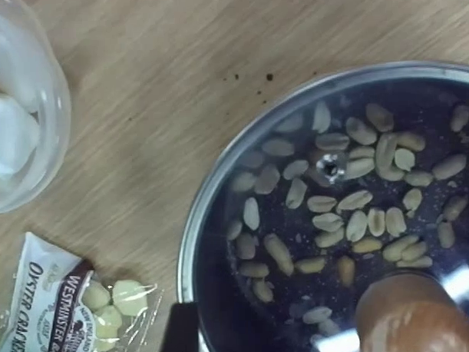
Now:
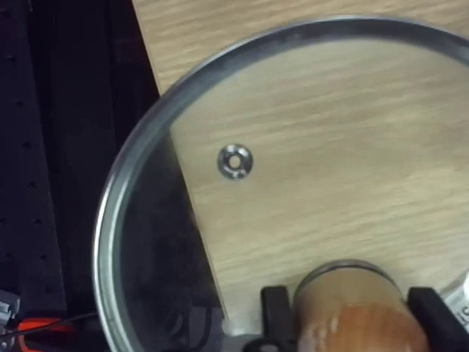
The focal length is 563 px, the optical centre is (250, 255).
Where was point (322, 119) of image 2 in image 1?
out of view
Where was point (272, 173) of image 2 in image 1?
out of view
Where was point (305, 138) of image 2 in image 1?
out of view
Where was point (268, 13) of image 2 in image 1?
out of view
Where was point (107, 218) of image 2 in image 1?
out of view
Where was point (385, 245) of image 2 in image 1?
out of view
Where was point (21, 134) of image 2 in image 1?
out of view
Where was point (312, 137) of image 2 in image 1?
out of view
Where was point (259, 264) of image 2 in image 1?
out of view
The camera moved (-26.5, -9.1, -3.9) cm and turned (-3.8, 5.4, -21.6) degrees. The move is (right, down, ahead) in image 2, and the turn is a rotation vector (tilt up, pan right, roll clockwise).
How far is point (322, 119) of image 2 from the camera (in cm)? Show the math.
In image 1: out of view, so can't triangulate
Depth ~ 31.8 cm
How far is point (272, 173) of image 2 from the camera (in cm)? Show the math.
In image 1: out of view, so can't triangulate
Depth ~ 33.3 cm
